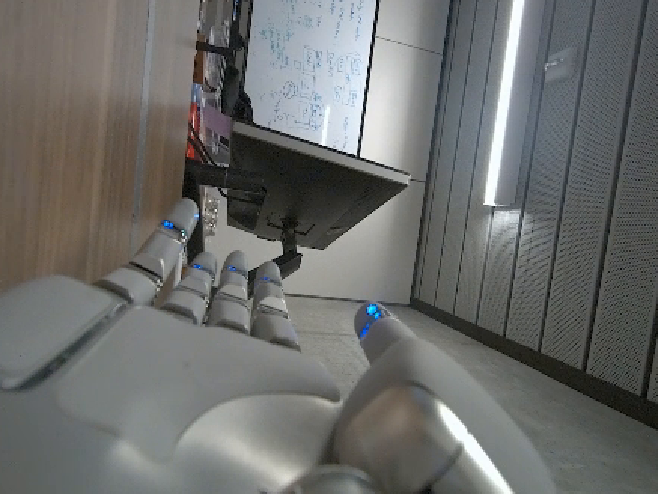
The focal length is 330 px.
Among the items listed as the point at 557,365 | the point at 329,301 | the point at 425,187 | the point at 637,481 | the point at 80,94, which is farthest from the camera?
the point at 425,187

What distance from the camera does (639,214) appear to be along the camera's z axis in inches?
53.30

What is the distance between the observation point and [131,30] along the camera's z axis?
0.665 feet

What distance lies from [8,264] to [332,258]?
2.34m

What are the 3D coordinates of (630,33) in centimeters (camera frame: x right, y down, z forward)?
(115.9, -76.7, 142.7)

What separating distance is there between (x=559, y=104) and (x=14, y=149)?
204.7 cm

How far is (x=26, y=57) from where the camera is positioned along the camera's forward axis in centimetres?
10.3

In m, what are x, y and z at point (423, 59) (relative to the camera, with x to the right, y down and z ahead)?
(0.667, -1.251, 2.490)

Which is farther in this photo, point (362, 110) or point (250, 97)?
point (362, 110)

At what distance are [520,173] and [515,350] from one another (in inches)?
32.82

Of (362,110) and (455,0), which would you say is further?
(455,0)

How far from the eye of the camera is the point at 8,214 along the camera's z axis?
10.2 centimetres

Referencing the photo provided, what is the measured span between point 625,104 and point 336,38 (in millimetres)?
1431

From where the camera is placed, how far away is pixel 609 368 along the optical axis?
1.40m

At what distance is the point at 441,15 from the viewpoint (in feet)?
8.20

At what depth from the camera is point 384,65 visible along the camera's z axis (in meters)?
2.41

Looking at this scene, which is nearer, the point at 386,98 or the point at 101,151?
the point at 101,151

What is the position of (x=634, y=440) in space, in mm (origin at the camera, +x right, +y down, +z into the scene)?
(937, 555, 1141)

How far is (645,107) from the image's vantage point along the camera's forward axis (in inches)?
53.73

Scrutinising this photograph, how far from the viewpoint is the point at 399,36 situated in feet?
7.93

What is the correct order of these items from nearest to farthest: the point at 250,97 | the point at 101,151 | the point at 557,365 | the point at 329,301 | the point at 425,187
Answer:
the point at 101,151
the point at 557,365
the point at 250,97
the point at 329,301
the point at 425,187

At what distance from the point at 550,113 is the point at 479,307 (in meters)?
0.98

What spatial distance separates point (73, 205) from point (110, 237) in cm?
6.1
